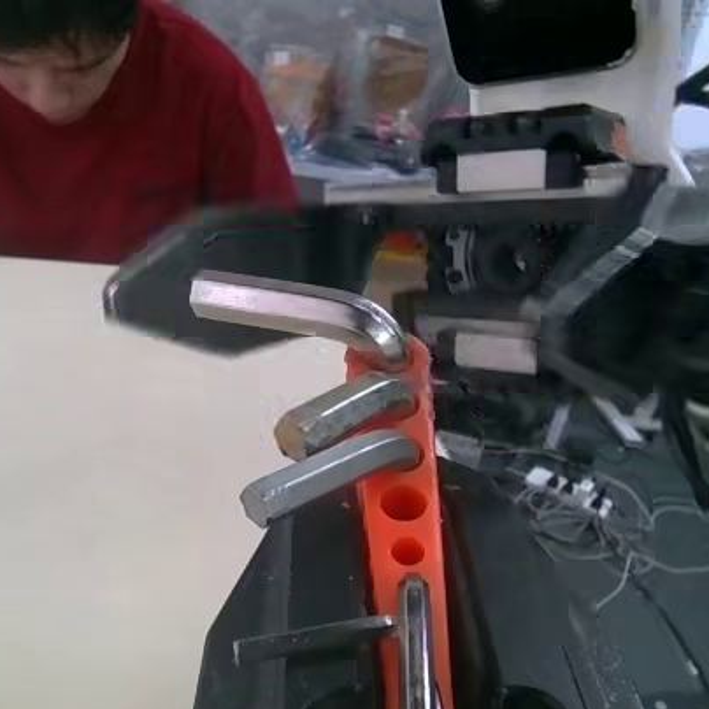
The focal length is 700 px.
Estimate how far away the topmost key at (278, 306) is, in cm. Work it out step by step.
Actual size ≈ 2.8 cm
Edges: (191, 283), (410, 341)
Size in the image = √((410 - 191)² + (341 - 283)²) = 227 px
Depth = focal length · actual size / size in the image = 700 · 2.8 / 227 = 8.6 cm
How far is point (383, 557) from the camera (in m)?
0.069
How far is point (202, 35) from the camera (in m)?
0.785
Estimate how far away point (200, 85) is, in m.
0.780
